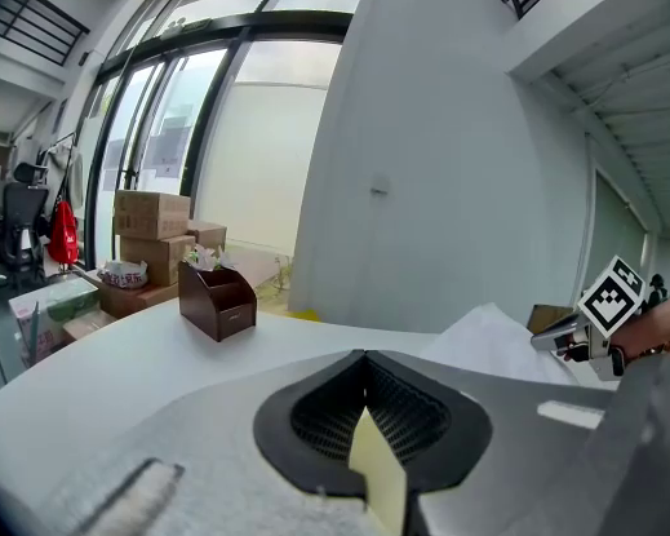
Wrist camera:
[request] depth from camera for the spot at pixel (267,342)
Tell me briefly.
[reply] Looks like 367 mm.
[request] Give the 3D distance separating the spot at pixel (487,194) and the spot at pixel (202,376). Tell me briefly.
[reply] Looks like 1381 mm.
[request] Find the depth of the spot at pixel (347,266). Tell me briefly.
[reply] Depth: 998 mm.
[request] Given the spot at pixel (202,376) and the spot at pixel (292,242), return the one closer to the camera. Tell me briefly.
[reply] The spot at pixel (202,376), it seems.
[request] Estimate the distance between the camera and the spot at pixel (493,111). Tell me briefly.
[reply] 765 mm, roughly.
